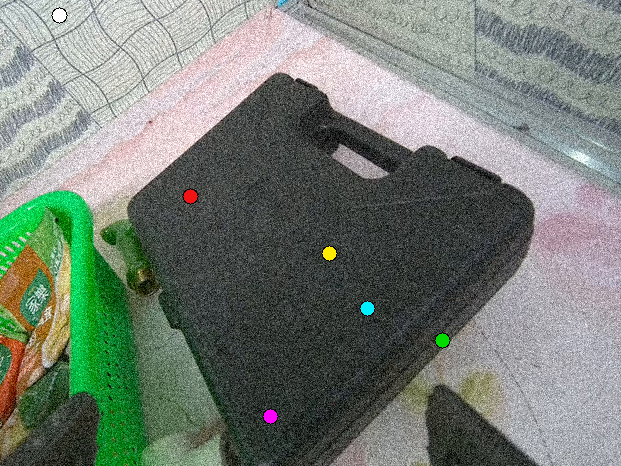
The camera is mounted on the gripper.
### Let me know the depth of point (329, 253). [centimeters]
20.3

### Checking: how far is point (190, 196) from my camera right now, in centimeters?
26.0

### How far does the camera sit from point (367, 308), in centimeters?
18.3

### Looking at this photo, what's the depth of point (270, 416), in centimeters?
16.8

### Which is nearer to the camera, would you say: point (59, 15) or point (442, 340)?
point (442, 340)

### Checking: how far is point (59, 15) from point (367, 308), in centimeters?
53.9

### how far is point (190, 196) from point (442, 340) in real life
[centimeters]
18.9

